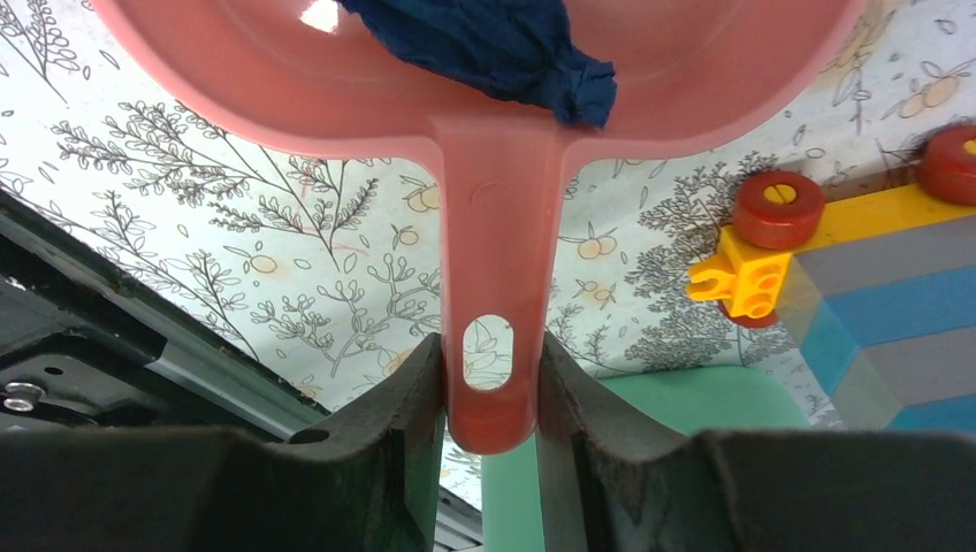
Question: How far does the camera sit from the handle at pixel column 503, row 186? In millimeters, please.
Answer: Roughly 103mm.

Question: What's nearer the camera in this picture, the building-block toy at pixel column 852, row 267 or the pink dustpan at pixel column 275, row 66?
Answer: Looks like the pink dustpan.

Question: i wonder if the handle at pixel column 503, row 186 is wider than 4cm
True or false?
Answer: false

